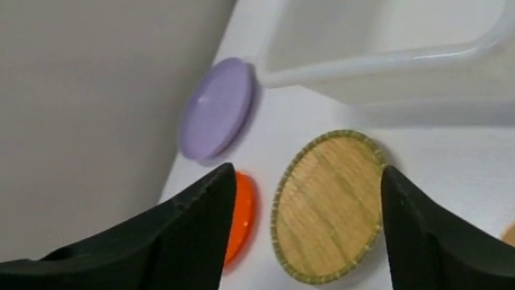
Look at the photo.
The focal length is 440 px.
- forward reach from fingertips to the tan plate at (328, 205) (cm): 17
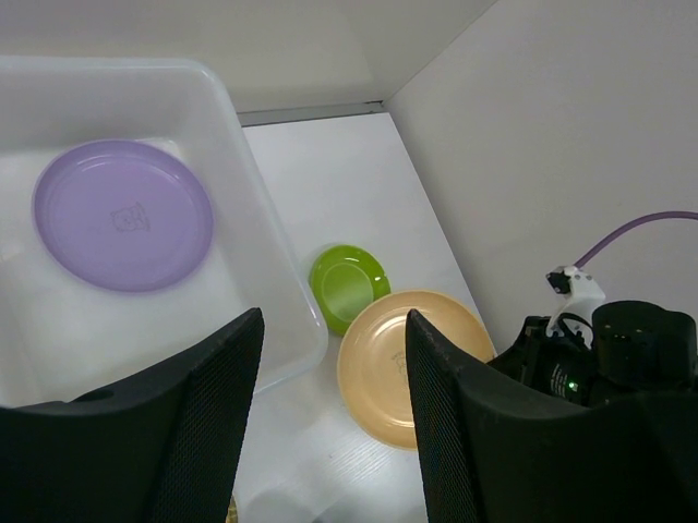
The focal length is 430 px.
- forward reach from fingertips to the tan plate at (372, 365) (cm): 17
